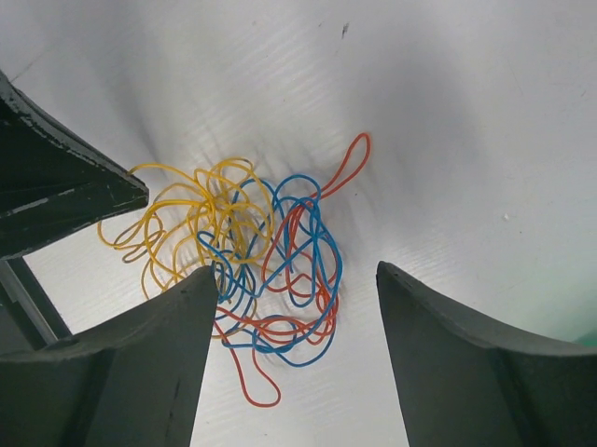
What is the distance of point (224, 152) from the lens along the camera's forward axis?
0.219 m

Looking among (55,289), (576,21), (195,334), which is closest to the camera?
(195,334)

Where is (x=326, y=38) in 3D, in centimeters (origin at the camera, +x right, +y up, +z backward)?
(1.5, 10.2, -19.4)

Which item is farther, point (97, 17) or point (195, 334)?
point (97, 17)

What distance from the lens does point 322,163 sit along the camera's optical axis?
0.691 ft

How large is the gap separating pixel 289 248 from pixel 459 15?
154 mm

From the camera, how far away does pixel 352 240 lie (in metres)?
0.219

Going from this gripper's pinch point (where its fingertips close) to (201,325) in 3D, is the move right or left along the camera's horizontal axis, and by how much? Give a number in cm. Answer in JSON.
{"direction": "left", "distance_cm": 3.2}

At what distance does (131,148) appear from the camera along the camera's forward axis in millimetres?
230

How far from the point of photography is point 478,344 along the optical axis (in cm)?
6.8

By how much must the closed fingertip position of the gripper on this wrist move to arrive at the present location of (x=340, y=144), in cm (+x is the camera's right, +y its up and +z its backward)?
(2.5, 6.5, -5.7)

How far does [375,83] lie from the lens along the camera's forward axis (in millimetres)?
195

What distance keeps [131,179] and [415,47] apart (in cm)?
16.6

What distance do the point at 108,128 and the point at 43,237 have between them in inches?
3.58

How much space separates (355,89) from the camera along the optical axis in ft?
0.649

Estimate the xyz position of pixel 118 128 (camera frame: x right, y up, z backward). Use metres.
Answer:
(-0.115, 0.063, -0.228)

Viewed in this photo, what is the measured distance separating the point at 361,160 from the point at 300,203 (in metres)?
0.043

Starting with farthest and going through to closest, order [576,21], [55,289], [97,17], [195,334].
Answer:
[55,289] → [97,17] → [576,21] → [195,334]

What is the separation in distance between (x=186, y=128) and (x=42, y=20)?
0.363ft

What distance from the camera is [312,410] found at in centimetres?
25.3

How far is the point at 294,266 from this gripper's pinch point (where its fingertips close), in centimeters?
8.0

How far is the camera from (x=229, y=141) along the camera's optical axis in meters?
0.217

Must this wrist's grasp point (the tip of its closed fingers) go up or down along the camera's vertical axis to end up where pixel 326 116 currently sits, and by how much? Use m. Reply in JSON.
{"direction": "up", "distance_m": 0.080}

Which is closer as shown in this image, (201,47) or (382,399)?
(201,47)

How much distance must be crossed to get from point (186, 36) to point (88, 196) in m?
0.106

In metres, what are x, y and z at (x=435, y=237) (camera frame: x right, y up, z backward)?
(0.078, -0.005, -0.209)
